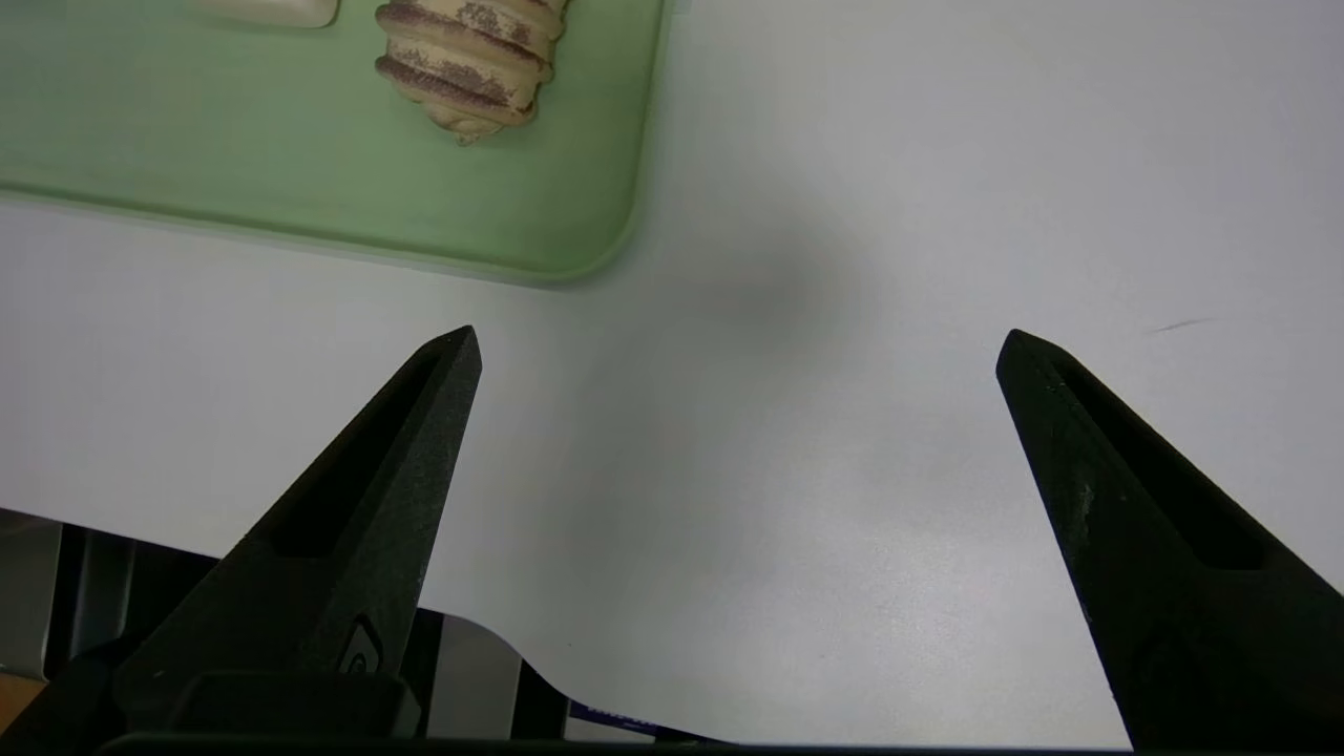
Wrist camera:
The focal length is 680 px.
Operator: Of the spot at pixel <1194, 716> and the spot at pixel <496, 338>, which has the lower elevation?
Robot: spot at pixel <496, 338>
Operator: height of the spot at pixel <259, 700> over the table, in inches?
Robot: 8.5
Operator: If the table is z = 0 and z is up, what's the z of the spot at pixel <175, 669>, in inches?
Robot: 8.3
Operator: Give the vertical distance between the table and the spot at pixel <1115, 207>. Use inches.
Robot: 0.0
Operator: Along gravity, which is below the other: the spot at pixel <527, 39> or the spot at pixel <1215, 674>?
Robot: spot at pixel <527, 39>
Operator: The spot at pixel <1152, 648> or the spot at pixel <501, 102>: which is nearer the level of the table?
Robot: spot at pixel <501, 102>
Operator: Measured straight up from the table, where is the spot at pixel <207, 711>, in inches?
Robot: 8.5
